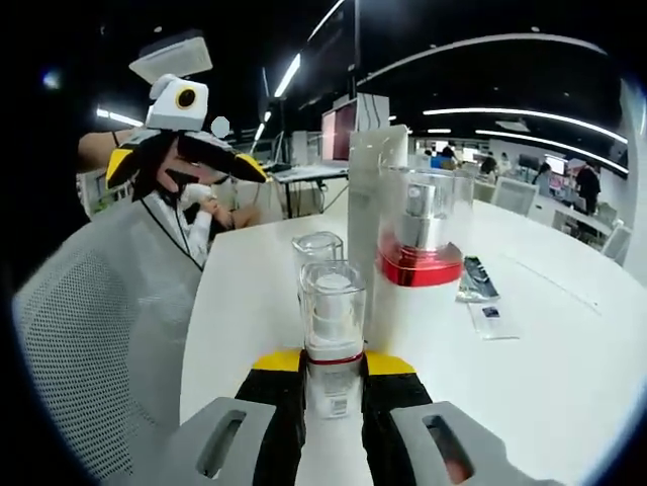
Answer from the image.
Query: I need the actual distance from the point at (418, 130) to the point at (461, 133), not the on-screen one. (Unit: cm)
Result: 111.9
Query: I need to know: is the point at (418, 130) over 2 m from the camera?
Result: Yes
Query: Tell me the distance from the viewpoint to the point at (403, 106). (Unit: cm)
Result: 418.9
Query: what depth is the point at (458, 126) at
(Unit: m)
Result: 3.888
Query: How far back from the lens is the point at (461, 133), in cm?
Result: 392.2
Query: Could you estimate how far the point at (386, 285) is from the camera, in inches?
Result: 3.7
